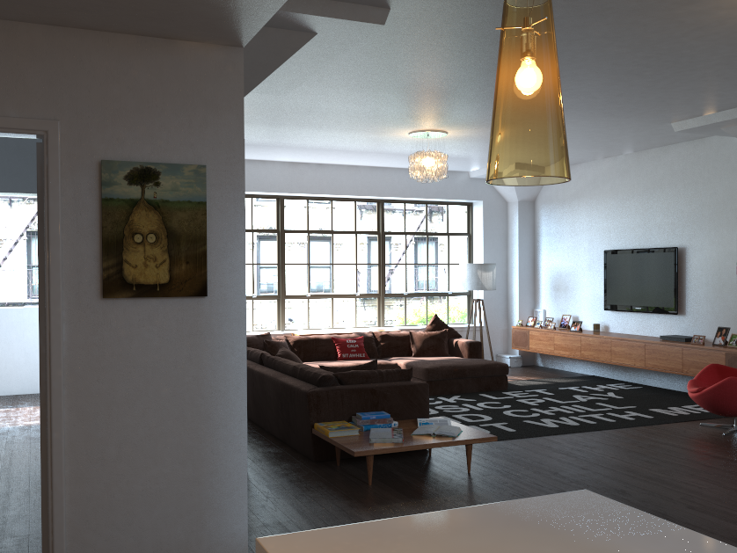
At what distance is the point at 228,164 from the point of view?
144 inches

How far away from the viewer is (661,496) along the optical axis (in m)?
4.94

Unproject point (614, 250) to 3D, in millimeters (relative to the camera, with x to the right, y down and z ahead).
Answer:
(3262, -350, 10287)

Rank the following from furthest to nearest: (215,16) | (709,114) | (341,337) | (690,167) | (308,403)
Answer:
(341,337), (690,167), (709,114), (308,403), (215,16)

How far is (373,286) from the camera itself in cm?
1171

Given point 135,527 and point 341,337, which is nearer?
point 135,527

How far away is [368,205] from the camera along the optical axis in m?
11.7

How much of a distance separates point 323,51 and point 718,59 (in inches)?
114

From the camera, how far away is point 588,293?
35.7ft

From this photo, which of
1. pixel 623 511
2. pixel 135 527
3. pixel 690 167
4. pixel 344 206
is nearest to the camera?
pixel 623 511

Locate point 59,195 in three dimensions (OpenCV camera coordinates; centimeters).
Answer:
(-132, -34, 336)

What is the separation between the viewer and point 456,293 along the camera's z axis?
12256 millimetres

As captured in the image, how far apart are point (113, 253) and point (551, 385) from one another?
24.3 ft

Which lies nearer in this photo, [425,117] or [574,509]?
[574,509]

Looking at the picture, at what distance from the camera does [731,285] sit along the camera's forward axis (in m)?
8.63

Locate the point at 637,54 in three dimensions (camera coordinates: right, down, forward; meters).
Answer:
(1.91, -1.58, 5.53)

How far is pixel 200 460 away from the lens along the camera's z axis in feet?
11.8

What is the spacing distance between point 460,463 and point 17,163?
13.1 ft

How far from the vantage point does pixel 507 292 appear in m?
12.2

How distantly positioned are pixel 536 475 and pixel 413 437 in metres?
0.91

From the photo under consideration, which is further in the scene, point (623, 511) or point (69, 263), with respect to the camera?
point (69, 263)

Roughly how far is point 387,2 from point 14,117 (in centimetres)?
218

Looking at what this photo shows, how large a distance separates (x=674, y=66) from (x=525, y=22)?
5098 millimetres
